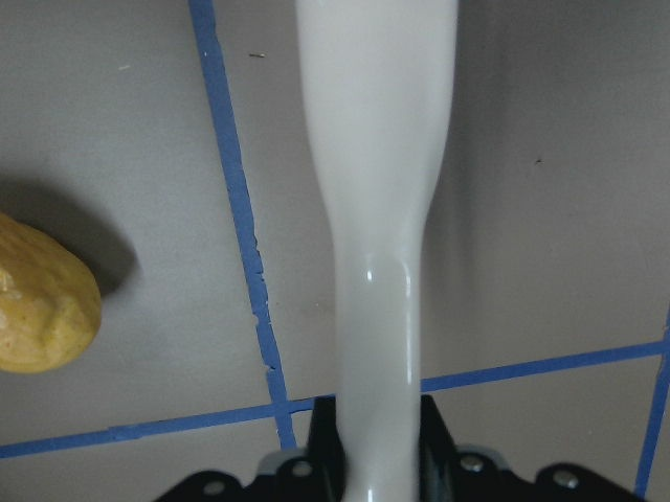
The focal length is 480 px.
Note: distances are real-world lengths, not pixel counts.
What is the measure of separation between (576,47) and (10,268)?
0.266 m

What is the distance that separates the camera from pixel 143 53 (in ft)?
0.689

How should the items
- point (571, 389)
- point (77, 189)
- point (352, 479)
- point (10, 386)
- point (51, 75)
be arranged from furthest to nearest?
point (571, 389)
point (10, 386)
point (77, 189)
point (51, 75)
point (352, 479)

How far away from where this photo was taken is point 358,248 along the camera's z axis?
4.59 inches

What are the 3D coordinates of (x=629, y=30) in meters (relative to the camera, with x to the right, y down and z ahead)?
(0.135, -0.102, 0.225)

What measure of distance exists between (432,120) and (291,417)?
232 mm

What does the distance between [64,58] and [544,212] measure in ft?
0.792

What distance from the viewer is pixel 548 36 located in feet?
0.731

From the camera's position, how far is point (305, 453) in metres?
0.119

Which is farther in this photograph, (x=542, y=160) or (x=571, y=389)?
(x=571, y=389)

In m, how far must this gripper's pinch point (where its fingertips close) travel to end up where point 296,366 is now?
0.126

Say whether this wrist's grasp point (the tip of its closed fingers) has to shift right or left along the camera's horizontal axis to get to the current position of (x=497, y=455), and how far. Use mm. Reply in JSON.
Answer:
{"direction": "right", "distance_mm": 27}

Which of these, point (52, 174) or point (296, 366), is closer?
point (52, 174)

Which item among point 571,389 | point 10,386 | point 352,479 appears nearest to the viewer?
point 352,479

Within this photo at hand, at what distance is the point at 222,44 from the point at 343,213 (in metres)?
0.135

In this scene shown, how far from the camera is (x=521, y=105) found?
234 millimetres

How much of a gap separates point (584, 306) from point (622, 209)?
0.198 ft

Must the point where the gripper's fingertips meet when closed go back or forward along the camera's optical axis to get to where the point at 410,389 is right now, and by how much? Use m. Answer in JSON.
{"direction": "back", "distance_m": 0.038}

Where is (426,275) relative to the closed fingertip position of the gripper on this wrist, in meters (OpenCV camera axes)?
(0.036, -0.045, 0.105)

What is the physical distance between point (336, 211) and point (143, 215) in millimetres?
153

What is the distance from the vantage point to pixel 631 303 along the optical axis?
286 millimetres

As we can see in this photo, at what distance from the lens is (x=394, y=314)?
4.68 inches

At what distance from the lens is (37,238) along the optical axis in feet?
0.714

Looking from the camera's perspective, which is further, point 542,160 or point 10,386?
point 10,386

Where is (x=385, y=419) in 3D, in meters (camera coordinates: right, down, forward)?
(0.011, 0.043, 0.122)

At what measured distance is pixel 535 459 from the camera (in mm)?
327

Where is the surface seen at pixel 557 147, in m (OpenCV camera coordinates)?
(0.109, -0.050, 0.244)
